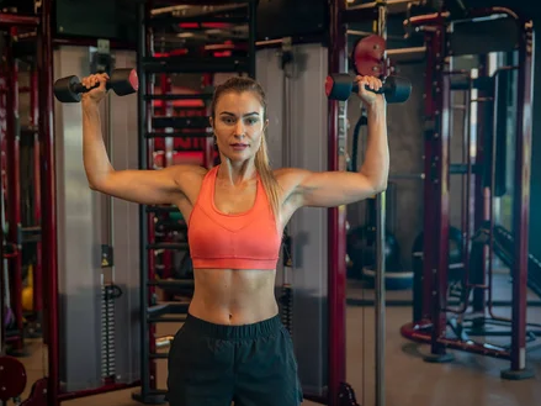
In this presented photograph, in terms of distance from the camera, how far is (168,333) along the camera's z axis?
234 inches

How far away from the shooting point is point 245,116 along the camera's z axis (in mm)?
2269

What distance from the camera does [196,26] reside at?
4.47 metres

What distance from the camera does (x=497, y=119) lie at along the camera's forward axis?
543cm

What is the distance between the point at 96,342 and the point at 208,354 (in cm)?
207

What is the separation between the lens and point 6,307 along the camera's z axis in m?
5.18

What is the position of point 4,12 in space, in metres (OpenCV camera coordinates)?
(-1.54, -1.10, 4.22)

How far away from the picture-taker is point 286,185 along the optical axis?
2.42 meters

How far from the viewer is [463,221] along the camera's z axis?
5.69m

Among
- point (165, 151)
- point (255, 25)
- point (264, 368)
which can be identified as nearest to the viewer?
point (264, 368)

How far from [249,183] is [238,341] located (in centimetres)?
50

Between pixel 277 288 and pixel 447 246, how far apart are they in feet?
5.67

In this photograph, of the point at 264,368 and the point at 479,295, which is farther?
the point at 479,295

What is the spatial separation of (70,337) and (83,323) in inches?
3.9

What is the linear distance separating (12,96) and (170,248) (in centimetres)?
202

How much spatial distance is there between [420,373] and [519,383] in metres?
0.62

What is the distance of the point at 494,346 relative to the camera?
5.24m

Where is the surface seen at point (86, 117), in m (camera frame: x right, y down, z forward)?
(-0.60, -0.28, 2.38)

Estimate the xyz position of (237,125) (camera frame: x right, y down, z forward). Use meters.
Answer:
(-0.10, -0.24, 2.27)

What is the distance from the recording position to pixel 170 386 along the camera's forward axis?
2.31 meters

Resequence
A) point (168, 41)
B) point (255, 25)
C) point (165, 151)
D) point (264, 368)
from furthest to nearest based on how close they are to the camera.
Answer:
1. point (165, 151)
2. point (168, 41)
3. point (255, 25)
4. point (264, 368)

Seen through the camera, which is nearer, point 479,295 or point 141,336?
point 141,336
